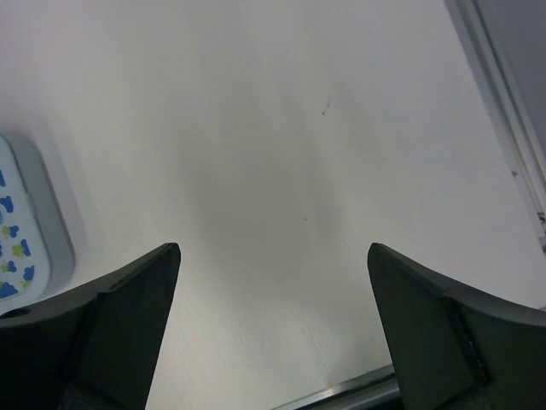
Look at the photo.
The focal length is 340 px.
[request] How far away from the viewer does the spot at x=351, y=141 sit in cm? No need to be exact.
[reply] Around 38 cm.
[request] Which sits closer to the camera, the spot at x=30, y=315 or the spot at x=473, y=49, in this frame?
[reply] The spot at x=30, y=315.
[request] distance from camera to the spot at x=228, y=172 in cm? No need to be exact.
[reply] Around 38 cm.
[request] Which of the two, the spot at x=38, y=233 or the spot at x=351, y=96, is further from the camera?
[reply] The spot at x=351, y=96.
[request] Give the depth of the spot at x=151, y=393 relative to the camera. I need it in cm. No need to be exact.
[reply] Around 37 cm.
